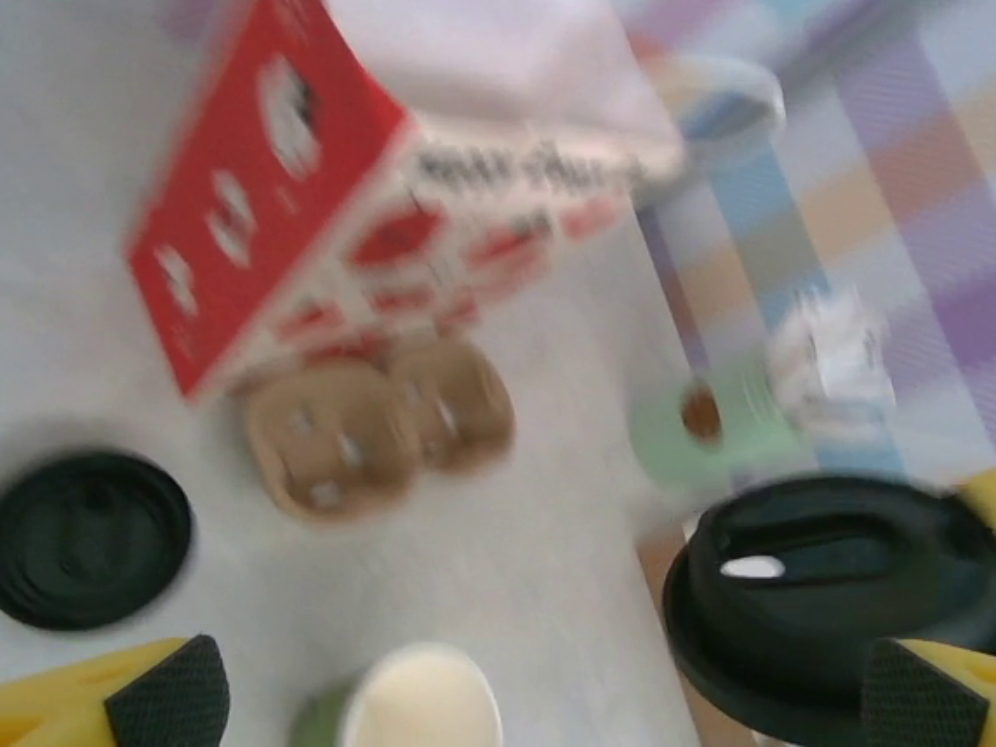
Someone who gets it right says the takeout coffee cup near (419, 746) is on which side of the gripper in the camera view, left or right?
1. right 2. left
2. left
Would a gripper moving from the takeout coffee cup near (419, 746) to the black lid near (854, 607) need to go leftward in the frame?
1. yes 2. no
2. no
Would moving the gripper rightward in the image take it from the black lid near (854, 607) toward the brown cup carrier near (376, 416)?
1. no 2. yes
1. no
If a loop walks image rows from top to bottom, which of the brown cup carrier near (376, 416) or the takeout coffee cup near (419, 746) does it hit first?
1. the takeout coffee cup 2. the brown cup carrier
2. the brown cup carrier
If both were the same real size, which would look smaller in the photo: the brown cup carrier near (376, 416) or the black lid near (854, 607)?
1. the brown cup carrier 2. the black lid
1. the brown cup carrier
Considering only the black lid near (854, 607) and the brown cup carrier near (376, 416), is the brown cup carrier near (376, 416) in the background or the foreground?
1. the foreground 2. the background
2. the background
